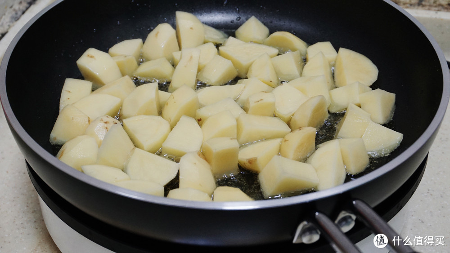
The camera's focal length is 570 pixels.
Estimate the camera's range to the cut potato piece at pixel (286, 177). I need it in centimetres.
33.1

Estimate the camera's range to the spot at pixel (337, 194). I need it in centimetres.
28.1

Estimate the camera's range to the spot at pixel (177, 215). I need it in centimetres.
28.1

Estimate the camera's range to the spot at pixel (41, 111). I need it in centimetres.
41.0

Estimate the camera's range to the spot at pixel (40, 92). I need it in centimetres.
41.6

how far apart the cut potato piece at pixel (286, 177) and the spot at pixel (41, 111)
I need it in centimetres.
19.1

